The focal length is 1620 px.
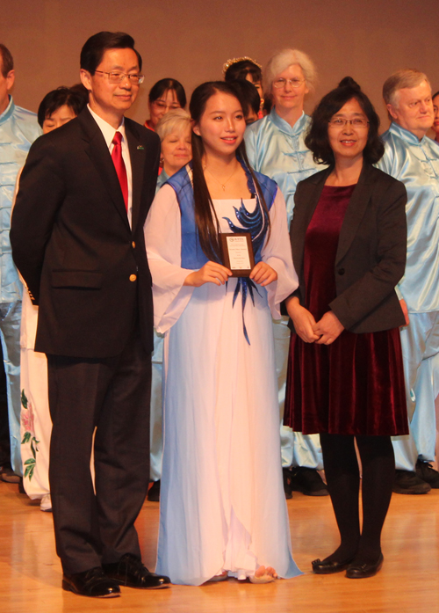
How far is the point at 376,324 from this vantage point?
5200 mm

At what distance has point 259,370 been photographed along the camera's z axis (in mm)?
5303

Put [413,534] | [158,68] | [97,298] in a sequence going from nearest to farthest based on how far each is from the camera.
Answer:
[97,298] → [413,534] → [158,68]

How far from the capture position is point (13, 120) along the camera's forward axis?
301 inches

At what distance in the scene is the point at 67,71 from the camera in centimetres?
1058

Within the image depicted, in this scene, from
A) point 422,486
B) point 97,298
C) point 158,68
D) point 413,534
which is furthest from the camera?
point 158,68

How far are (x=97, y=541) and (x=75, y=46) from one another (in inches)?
233

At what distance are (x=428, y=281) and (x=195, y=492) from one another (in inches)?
104

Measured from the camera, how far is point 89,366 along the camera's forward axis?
497 cm

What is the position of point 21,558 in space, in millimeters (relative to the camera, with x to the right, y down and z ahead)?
(-697, 887, 5691)

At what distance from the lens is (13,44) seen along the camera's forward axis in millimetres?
10371

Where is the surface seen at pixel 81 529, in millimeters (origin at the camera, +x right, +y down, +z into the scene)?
(-426, 684, 4976)

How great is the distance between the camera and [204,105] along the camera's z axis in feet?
17.4

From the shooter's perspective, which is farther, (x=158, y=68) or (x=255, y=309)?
(x=158, y=68)

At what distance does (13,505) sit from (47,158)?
2.61 metres

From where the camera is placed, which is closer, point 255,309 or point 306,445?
point 255,309

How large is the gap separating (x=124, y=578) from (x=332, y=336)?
3.34 feet

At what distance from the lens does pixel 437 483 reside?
7.62 m

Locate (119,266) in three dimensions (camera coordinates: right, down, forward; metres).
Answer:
(-0.31, -0.12, 4.96)

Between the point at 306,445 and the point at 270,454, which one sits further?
the point at 306,445

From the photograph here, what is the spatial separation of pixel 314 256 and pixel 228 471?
78 cm

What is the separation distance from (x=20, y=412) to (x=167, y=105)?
6.20 feet

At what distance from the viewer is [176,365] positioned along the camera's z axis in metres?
5.29
